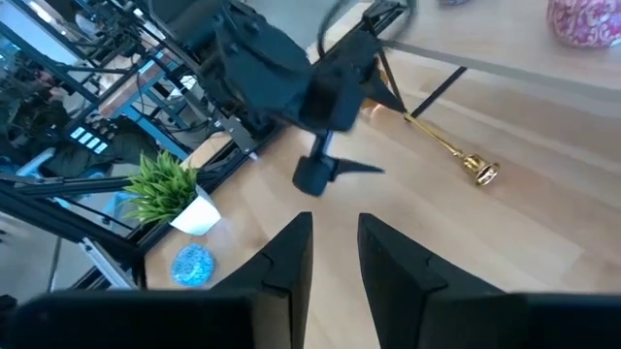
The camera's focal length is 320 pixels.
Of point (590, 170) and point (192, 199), point (590, 170) is lower.
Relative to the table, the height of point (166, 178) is 119 millimeters.
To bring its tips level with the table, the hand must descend 255 millimeters.
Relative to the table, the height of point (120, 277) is 38 millimeters.
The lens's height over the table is 343 millimeters.
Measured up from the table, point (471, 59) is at 145 millimeters.
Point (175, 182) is 108 millimeters above the table.
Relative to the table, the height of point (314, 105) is 175 millimeters.
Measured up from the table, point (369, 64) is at 145 millimeters.
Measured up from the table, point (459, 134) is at 0 millimeters.
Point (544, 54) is 145 millimeters above the table.
